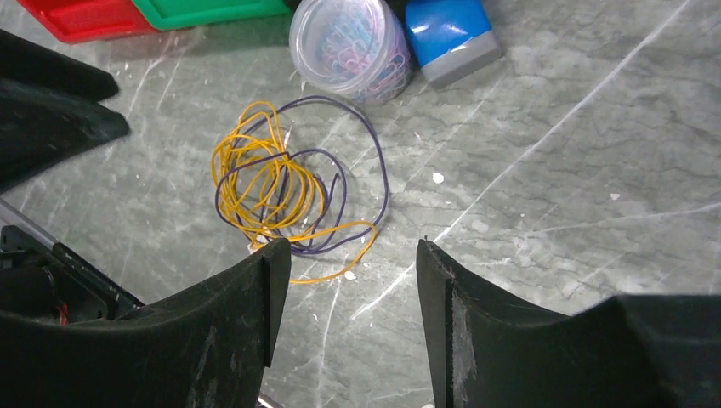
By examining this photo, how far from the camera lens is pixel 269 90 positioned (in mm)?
281

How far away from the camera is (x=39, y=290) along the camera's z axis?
1.238 ft

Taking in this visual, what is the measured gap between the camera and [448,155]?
0.23 metres

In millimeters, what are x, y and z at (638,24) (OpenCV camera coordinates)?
(140, -92, 189)

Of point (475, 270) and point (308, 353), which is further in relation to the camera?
point (308, 353)

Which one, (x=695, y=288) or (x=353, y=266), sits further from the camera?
(x=353, y=266)

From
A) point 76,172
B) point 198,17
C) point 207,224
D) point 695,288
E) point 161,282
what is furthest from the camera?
point 76,172

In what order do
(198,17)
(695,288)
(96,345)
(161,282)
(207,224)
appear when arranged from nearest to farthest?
(96,345), (695,288), (198,17), (207,224), (161,282)

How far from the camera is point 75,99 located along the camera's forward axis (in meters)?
0.16

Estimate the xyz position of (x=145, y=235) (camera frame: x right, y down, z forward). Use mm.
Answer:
(-212, 32, 351)

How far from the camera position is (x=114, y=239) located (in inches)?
14.56

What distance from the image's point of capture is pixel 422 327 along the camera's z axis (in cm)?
25.0

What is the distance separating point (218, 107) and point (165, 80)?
0.07m

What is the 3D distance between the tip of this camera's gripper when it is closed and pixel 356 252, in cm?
11.6

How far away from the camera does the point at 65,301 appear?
0.39m

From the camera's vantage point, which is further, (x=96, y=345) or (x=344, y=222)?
(x=344, y=222)

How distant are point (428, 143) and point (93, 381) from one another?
21.3 centimetres

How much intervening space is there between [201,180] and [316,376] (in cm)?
18.8

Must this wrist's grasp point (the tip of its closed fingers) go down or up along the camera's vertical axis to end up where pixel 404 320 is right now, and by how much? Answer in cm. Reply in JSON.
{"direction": "down", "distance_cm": 6.3}

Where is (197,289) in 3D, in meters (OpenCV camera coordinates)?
(-0.042, 0.022, 0.091)

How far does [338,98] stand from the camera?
260 millimetres

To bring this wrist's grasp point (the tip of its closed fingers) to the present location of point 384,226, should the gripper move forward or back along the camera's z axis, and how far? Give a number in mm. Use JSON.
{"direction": "forward", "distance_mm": 104}

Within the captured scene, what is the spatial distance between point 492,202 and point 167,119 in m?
0.28

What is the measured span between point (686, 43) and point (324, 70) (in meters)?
0.18

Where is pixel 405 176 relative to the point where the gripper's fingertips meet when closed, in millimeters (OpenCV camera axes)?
(31, -36, 96)

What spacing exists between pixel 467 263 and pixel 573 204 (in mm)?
71

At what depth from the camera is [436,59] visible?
20.9cm
